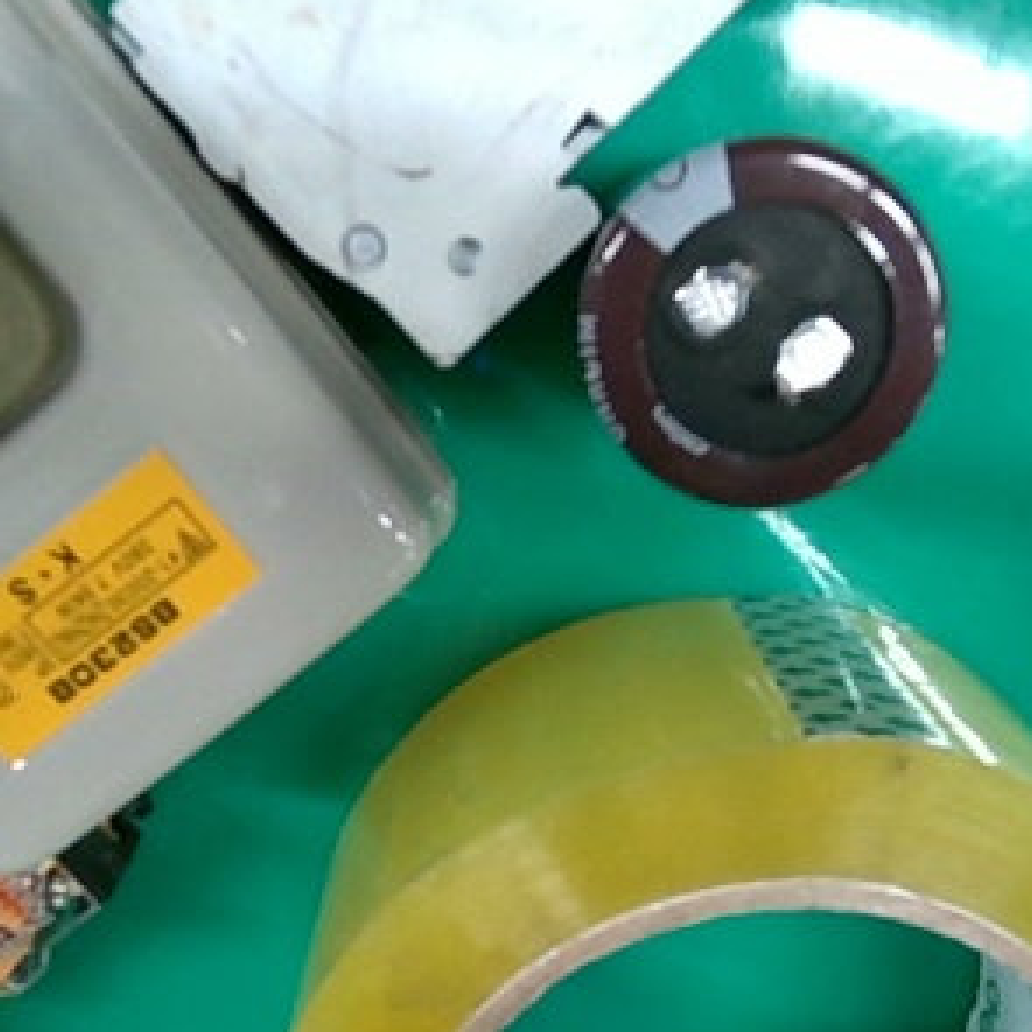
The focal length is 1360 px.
The dark round capacitor located at x=760, y=334 — how wide is it in reality? No need to be exact. Write numbers in words.
Answer: three centimetres
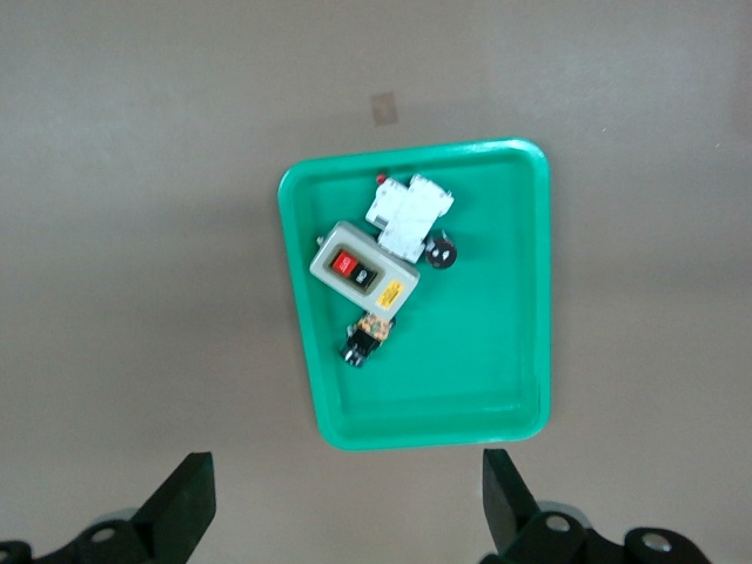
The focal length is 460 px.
The green tray — how wide is it in reality? No need to be exact. Write numbers in words.
Answer: twenty-six centimetres
